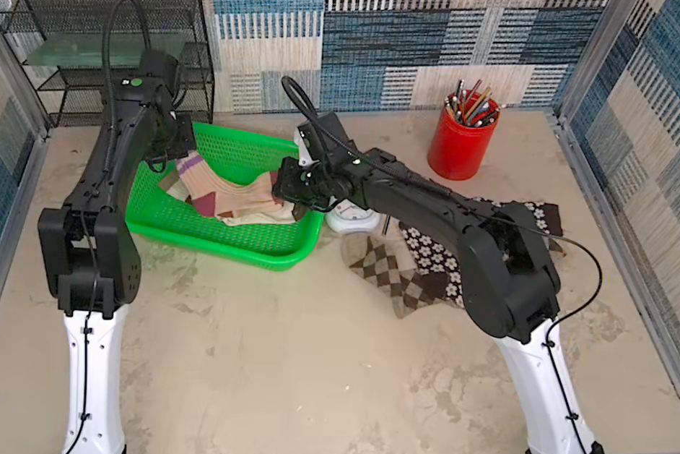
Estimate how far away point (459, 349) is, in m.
0.894
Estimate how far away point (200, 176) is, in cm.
101.4
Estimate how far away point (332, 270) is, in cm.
99.3
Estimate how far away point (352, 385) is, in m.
0.862
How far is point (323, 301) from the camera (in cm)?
94.9
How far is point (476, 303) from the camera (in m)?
0.603
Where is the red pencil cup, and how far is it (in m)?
(460, 136), 1.010 m
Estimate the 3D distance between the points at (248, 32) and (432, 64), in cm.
40.0
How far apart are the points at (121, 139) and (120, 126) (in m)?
0.022
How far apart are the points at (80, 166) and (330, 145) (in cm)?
60.9
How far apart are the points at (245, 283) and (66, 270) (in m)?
0.396
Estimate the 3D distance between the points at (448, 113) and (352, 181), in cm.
35.7
